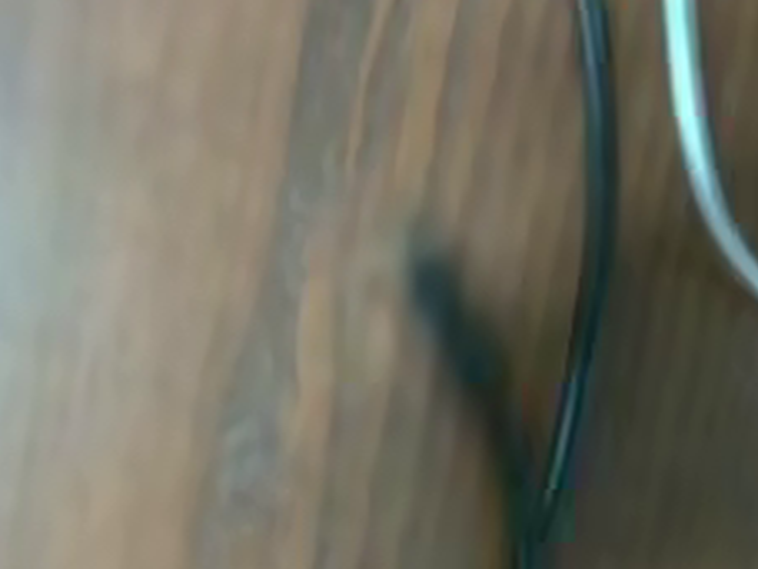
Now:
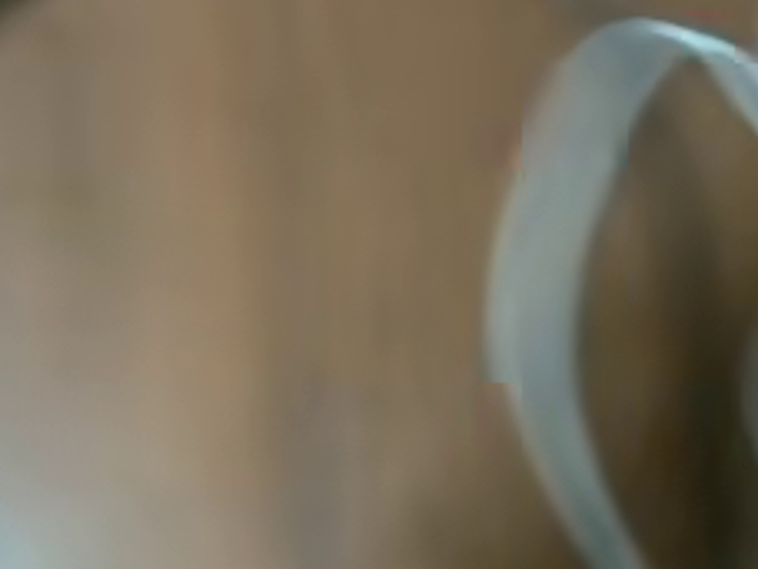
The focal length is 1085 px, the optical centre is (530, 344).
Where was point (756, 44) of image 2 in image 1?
out of view
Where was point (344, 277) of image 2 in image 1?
out of view
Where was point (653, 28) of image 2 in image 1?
out of view
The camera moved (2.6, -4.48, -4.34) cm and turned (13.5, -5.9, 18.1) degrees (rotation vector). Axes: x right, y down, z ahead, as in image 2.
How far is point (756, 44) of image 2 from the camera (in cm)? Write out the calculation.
Same point in image 1: out of view, so can't triangulate
Depth by eye ≈ 26.5 cm
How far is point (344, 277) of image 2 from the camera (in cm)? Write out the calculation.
Same point in image 1: out of view, so can't triangulate
Depth by eye ≈ 22.8 cm
